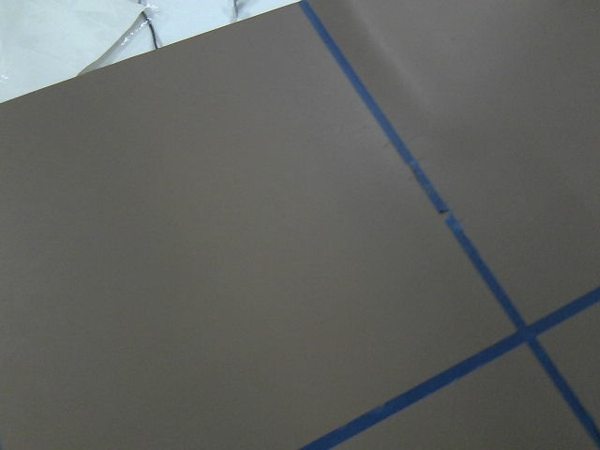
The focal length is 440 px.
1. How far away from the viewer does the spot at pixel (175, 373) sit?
Approx. 33.7 cm
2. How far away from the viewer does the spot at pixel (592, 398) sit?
Approx. 33.5 cm
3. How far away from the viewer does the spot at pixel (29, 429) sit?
Approx. 32.1 cm
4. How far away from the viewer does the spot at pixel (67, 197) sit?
Approx. 38.7 cm
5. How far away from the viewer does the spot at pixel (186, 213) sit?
Approx. 38.4 cm
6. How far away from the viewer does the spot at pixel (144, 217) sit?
Approx. 38.1 cm
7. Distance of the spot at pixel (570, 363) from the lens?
Approx. 34.4 cm
